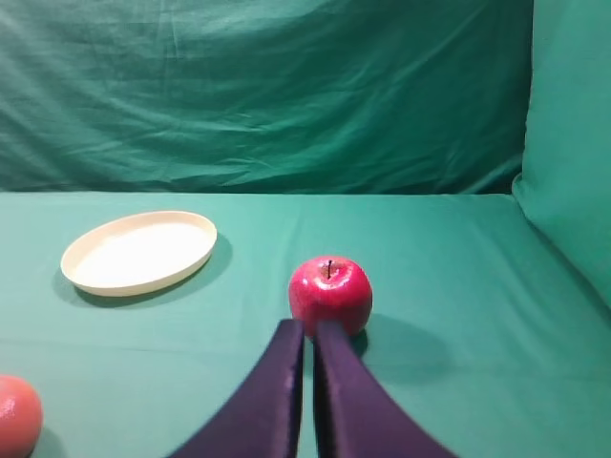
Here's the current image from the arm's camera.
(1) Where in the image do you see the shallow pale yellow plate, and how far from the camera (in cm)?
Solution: column 139, row 252, 62 cm
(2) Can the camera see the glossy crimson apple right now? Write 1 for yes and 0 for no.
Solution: 1
